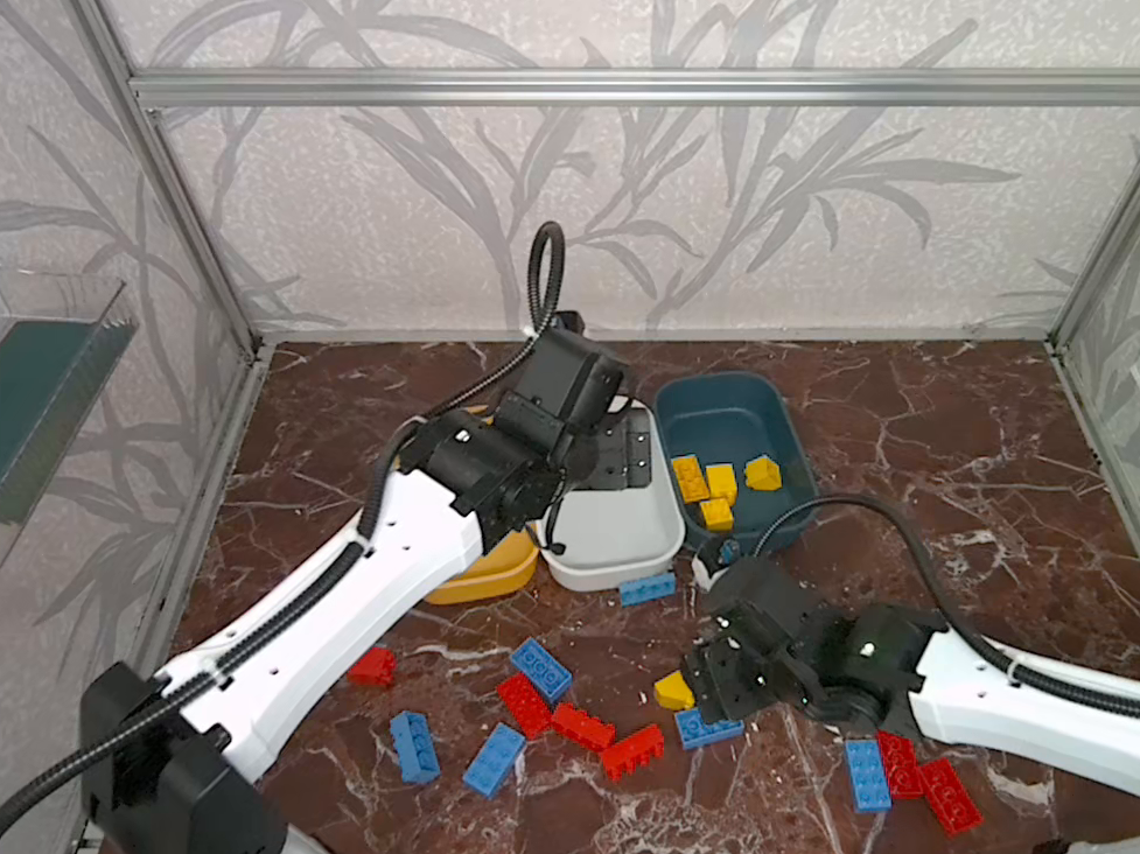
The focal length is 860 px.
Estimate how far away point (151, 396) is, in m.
1.049
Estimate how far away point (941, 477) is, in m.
1.078
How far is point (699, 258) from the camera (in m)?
1.176
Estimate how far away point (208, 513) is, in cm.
107.1
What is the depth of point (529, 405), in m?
0.579
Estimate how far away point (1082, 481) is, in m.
1.080
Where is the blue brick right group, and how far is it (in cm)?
(867, 770), 83.9 cm
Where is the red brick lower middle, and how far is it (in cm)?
(631, 755), 83.9 cm
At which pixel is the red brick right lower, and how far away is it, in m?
(953, 806), 0.813 m
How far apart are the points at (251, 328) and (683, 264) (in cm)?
62.8
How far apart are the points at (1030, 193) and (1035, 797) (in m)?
0.717
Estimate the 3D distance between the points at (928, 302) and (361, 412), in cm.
81.5
